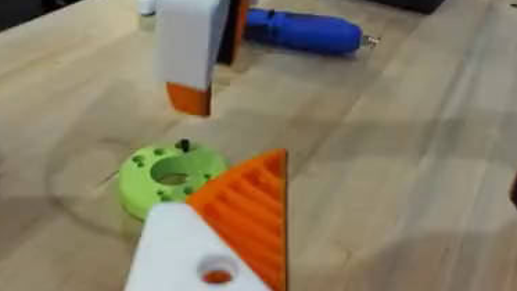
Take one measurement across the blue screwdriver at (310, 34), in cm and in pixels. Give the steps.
Physical size ≈ 4.5 cm
Edge pixels: (309, 52), (313, 15)
Apparent size = √((313 - 309)² + (52 - 15)²) = 37 px
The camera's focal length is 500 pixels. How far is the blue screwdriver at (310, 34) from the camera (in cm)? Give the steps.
Distance = focal length × physical size / apparent size = 500 × 4.5 / 37 = 60.8 cm
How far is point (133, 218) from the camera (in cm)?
39.3
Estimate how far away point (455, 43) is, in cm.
69.7
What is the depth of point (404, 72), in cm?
61.8
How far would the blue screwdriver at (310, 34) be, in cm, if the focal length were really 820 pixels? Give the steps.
Distance = focal length × physical size / apparent size = 820 × 4.5 / 37 = 99.7 cm
